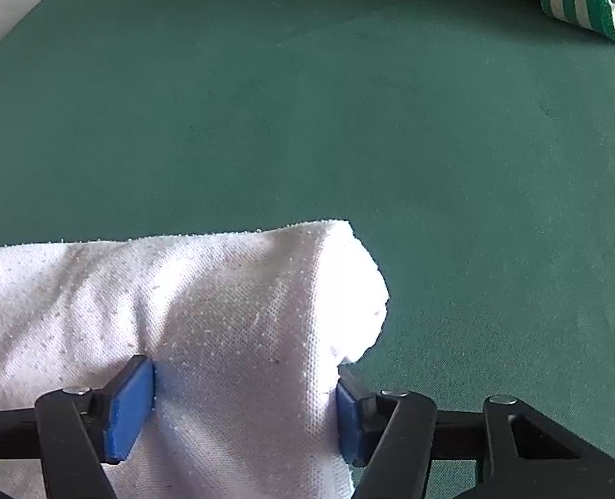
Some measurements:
From where this photo was taken, how far away is the surface at (258, 29)?
Answer: I'd estimate 33.9 cm.
From where this photo was taken, how far away is the surface at (5, 276)?
Answer: I'd estimate 16.5 cm.
From where this photo was taken, how far away is the surface at (536, 451)?
Answer: I'd estimate 7.6 cm.
